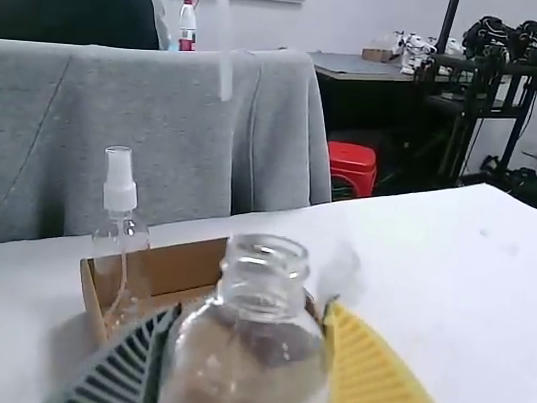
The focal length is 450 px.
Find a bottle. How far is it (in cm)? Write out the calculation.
Position in the image: (244, 395)
Edge pixels: (166, 348), (324, 348)
Size in pixels = 324 − 166 = 158 px
True size ≈ 3.6 cm
Distance = focal length × true size ÷ size in pixels = 450 × 3.6 ÷ 158 = 10.3 cm
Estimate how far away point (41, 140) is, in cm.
44.8
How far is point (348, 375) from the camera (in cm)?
9.1
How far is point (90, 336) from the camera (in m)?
0.36
